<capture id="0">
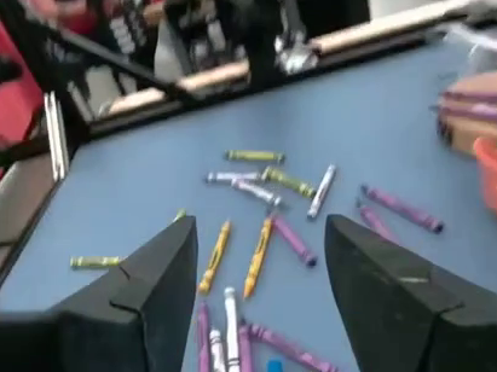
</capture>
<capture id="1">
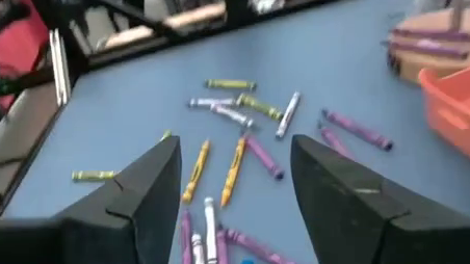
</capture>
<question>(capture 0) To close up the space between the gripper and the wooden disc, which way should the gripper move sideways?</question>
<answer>right</answer>
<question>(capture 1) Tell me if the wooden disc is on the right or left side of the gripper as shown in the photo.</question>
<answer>right</answer>
